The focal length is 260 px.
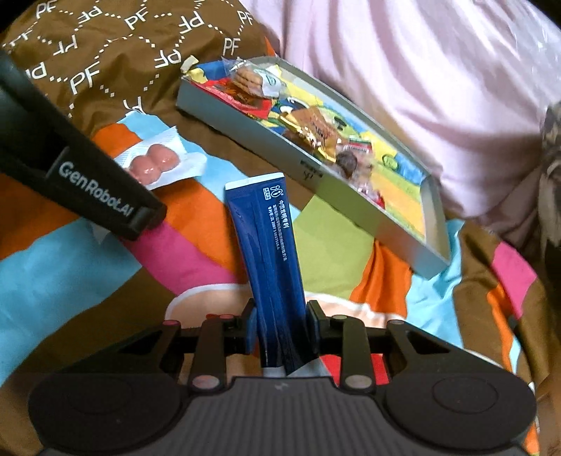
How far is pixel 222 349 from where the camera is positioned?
0.073 m

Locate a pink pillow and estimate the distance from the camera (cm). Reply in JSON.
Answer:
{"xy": [420, 70], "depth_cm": 33.8}

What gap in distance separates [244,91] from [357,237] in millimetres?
190

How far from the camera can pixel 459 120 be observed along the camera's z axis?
35.1cm

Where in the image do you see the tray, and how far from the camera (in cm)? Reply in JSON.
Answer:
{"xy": [350, 196], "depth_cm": 23.0}

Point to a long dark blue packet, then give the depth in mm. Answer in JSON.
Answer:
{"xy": [270, 253], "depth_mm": 144}

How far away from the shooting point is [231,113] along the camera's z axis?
21.9 cm

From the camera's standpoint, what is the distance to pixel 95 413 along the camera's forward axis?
35 mm

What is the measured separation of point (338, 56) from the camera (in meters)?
0.352

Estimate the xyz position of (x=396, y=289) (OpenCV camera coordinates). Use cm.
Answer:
(10.8, 4.4, 22.7)

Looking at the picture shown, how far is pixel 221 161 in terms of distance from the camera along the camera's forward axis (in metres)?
0.219

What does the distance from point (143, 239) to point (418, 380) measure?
0.174 m

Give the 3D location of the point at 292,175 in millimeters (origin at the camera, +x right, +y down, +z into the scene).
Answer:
(9, -65, 241)

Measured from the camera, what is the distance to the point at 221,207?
19.6 centimetres

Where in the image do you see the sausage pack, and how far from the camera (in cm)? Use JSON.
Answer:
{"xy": [154, 162], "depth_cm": 15.0}

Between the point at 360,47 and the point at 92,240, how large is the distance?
0.474 m

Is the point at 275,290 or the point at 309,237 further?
the point at 309,237

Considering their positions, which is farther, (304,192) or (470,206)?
(470,206)

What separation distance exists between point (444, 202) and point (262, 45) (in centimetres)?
41.3

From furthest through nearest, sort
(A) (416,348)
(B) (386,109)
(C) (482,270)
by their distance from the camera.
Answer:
1. (B) (386,109)
2. (C) (482,270)
3. (A) (416,348)

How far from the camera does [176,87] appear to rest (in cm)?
24.1
